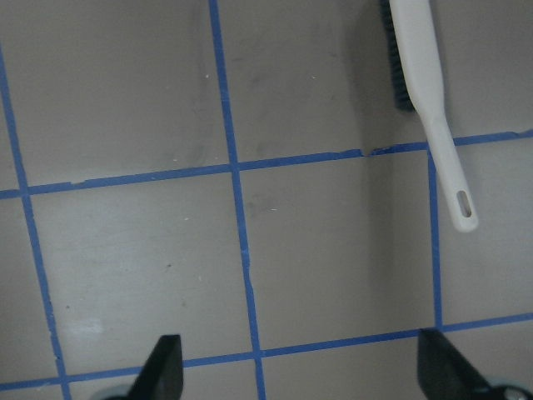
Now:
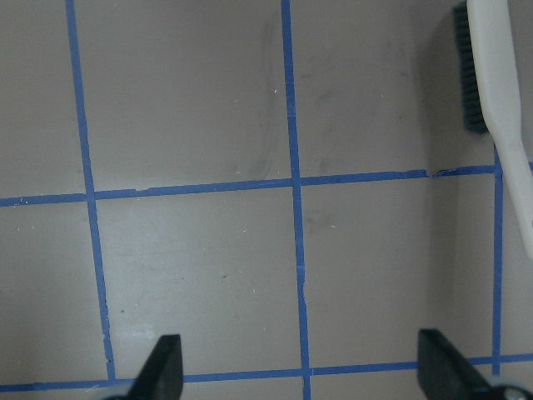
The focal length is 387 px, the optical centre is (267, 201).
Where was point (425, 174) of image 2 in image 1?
[360, 154]
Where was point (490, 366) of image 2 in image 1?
hidden
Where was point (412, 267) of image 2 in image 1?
[353, 244]
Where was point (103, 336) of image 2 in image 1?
[50, 333]
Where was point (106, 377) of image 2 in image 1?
[56, 375]
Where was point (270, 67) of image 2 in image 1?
[200, 53]
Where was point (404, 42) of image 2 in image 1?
[332, 23]
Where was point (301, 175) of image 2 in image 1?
[239, 160]
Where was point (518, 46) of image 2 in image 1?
[443, 23]
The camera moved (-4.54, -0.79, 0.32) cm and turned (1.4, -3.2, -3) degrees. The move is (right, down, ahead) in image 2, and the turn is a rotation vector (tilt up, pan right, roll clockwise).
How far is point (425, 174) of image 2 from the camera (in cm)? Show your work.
Same point in image 1: (360, 154)
Lens distortion: small
Corrected for the turn = (360, 154) rotated by (-1.4, 3.2, 3) degrees = (385, 168)
Disparity in x = 385 - 425 = -40 px
Pixels from centre = 385 - 267 = 118 px
Depth = (focal length * move right - pixels from centre * move ahead) / disparity = (387 * (-4.54) - 118 * 0.32) / (-40) = (-1756.98 - 37.76) / (-40) = -1794.74 / (-40) = 44.9 cm
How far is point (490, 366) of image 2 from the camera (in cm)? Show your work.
Same point in image 1: hidden, so can't triangulate
Depth by eye: about 48.2 cm
